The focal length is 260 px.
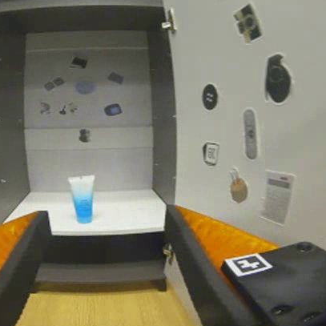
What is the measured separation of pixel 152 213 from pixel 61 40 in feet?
1.97

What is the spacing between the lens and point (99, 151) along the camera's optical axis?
0.74 metres

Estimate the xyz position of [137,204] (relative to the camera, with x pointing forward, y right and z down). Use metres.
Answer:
(0.670, -0.062, 0.124)

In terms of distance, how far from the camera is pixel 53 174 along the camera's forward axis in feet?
2.36

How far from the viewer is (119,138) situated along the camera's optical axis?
29.30 inches

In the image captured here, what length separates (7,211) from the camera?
51.6 centimetres

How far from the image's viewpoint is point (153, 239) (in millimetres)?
787

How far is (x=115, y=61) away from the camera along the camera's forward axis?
69.1 centimetres

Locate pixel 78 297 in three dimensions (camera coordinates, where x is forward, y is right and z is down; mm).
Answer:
(574, -190, 410)

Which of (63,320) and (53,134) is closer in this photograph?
(63,320)

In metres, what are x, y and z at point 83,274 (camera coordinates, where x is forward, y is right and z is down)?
(0.608, -0.184, 0.340)

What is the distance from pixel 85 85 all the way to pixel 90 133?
15.9cm

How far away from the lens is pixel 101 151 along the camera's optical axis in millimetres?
739

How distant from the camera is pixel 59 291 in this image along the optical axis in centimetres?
57.9

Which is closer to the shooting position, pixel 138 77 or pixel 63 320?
pixel 63 320

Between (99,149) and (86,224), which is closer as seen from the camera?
(86,224)

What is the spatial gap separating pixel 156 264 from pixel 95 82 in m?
0.61

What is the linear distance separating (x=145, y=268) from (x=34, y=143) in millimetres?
510

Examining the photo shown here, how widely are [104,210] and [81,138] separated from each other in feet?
0.82

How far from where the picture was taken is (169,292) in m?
0.64

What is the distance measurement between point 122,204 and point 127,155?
17.9cm
